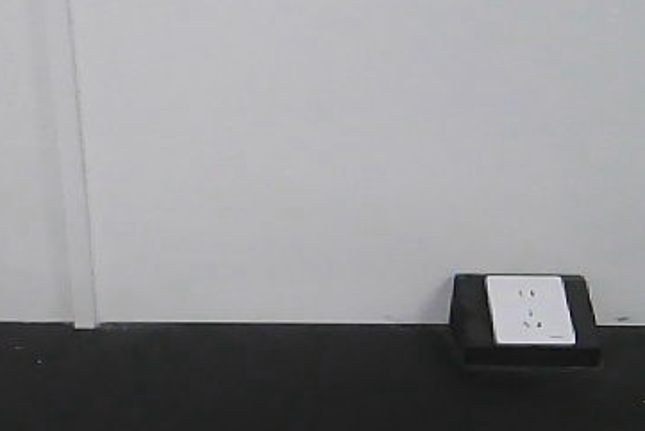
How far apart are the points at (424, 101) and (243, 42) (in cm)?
20.2
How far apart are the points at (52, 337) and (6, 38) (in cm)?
34.3
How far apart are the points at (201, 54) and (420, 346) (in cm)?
40.6
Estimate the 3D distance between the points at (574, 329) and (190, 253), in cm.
44.0
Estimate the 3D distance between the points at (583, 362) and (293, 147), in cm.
39.5
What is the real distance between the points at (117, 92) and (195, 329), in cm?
29.4
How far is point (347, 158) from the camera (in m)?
0.968
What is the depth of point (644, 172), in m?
0.977
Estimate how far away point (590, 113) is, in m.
0.947
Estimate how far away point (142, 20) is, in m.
0.908
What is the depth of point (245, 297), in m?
1.043
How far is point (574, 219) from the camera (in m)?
0.997
